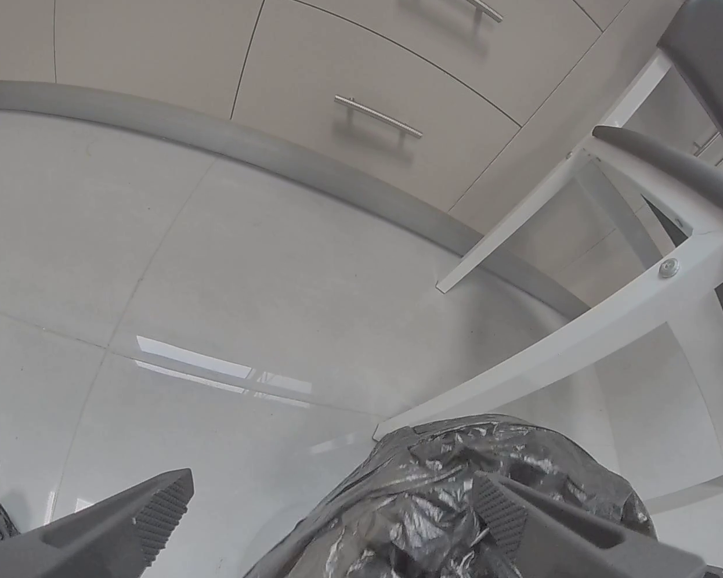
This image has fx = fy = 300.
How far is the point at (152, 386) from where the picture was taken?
0.278 m.
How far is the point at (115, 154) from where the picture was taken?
0.443 m.
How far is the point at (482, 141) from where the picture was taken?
0.501 m.
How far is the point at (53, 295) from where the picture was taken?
0.266 m.
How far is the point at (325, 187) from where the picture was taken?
0.648 m.
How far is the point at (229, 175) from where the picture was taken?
0.548 m.
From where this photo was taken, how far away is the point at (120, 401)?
0.250 m.
